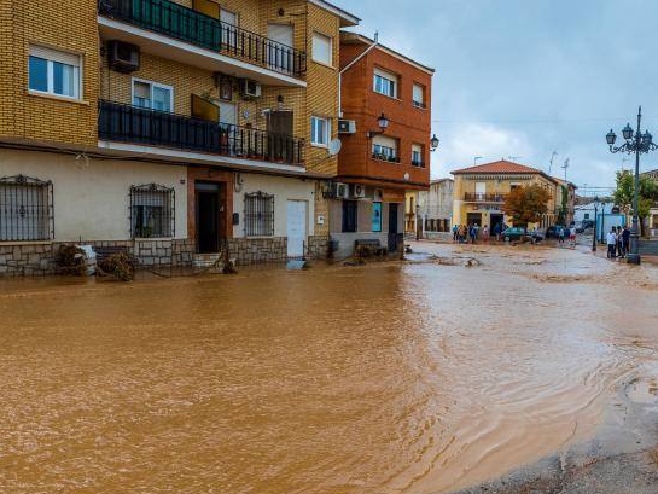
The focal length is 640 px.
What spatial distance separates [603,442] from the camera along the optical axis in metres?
4.43

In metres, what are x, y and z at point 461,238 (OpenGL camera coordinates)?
(10.35, 0.66, -48.75)

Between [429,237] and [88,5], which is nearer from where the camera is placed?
[88,5]

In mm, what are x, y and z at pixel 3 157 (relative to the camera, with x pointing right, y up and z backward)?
(-6819, 1871, -14074)

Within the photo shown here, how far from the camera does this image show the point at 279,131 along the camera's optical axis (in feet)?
70.0

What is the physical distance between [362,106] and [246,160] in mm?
7235

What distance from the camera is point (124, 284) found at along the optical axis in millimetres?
13647

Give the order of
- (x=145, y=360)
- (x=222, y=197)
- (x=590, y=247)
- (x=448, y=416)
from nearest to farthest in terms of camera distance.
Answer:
(x=448, y=416), (x=145, y=360), (x=222, y=197), (x=590, y=247)

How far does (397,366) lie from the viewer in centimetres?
692

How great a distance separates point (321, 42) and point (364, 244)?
7656 millimetres

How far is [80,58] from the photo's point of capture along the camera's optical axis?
14915mm

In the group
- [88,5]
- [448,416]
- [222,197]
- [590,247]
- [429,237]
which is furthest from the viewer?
[429,237]

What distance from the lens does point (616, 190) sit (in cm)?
6641

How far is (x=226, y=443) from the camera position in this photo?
4519 mm

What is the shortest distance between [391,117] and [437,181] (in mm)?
38640

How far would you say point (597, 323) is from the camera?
32.9ft

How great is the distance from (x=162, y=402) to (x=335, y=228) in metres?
19.0

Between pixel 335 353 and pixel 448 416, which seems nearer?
pixel 448 416

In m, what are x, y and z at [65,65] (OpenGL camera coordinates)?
(-5.80, 4.01, -14.78)

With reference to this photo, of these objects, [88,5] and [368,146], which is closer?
[88,5]

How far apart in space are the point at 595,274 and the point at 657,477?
17.4 meters

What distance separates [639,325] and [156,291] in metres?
8.89

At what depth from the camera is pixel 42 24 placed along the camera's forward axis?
46.0 ft
